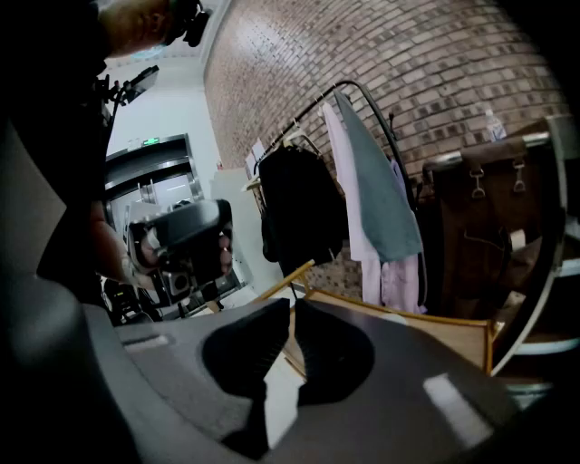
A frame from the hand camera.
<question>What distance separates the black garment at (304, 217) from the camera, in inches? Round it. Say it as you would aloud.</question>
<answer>Twenty-eight inches.</answer>
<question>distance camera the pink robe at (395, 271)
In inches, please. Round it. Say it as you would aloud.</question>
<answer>Sixteen inches.</answer>
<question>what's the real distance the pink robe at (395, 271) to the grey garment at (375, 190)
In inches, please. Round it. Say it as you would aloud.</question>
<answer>Twelve inches.</answer>
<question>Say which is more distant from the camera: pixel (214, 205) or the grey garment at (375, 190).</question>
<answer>The grey garment at (375, 190).</answer>
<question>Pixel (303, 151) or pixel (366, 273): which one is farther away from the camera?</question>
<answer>Pixel (303, 151).</answer>
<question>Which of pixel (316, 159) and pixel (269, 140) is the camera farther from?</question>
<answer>Pixel (269, 140).</answer>
